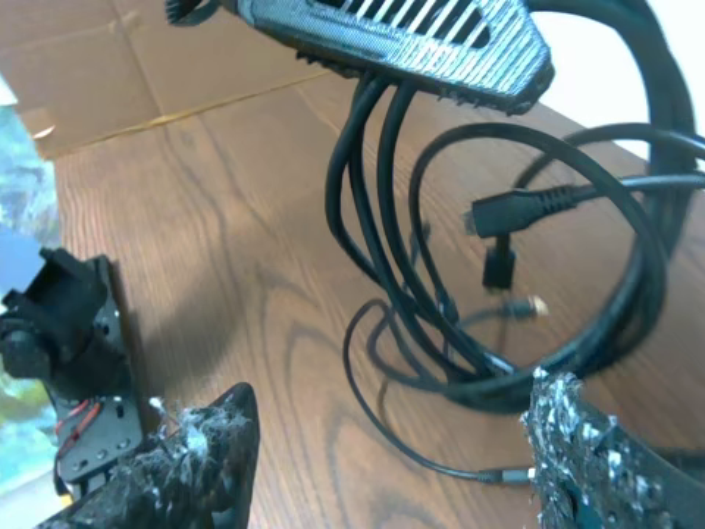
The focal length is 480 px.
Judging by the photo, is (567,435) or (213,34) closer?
(567,435)

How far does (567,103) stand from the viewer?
0.783 m

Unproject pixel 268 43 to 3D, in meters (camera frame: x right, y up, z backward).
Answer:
(-0.161, 0.424, -0.920)

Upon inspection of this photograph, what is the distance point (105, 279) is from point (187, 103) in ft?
1.496

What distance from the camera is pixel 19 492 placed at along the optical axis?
0.430 metres

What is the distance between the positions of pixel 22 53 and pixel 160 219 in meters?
0.375

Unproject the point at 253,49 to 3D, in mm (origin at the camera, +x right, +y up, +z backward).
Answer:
(-188, 411, -918)

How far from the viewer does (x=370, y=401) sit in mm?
465

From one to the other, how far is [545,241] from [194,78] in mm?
702

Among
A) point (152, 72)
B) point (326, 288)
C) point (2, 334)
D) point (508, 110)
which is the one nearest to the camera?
point (508, 110)

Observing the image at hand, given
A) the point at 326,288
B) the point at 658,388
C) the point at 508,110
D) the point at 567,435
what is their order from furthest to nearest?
the point at 326,288 > the point at 658,388 > the point at 508,110 > the point at 567,435

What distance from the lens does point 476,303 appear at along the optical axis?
531 millimetres

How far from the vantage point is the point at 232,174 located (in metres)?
0.770

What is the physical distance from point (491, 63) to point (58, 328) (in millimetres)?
393

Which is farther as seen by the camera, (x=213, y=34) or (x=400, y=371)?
(x=213, y=34)

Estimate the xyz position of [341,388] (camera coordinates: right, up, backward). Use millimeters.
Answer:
(-10, -124, -478)

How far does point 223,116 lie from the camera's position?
910 mm

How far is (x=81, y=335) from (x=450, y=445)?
33.2 cm

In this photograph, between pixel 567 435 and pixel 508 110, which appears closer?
pixel 567 435

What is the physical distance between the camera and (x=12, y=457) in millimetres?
439

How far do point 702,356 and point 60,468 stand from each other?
609 mm

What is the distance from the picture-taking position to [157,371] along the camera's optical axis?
20.58 inches

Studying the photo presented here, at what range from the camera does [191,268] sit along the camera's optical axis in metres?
0.629
